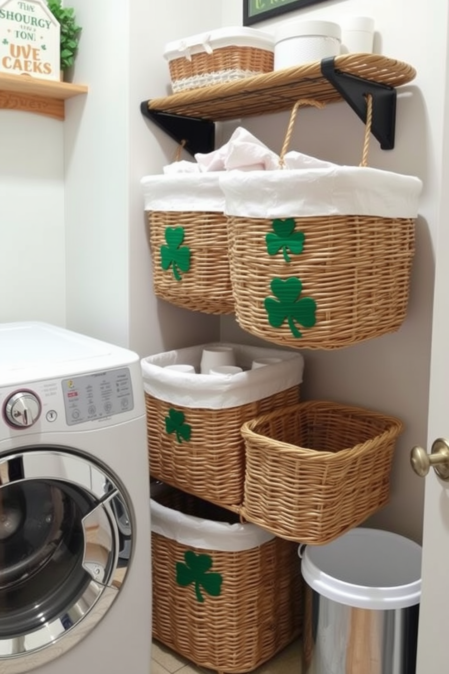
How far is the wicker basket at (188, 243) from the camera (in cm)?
164.0
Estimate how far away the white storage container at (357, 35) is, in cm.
154.5
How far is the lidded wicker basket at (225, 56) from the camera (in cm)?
161.3
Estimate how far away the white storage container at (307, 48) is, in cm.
148.7
